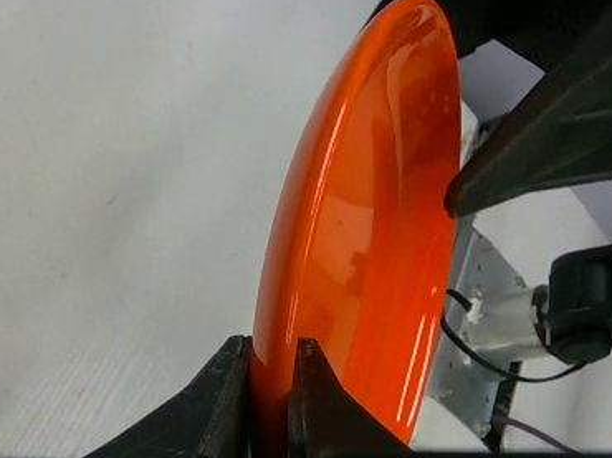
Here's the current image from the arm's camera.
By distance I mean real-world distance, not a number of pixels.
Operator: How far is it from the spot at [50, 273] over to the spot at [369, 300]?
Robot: About 0.248m
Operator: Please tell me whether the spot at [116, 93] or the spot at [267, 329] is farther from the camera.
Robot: The spot at [116, 93]
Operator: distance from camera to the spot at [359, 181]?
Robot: About 0.186m
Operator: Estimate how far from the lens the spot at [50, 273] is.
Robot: About 0.382m
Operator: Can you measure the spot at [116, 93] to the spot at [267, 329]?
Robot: About 0.370m
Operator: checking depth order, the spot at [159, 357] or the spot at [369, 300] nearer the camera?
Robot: The spot at [369, 300]
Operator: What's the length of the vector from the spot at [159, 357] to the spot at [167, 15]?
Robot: About 0.257m
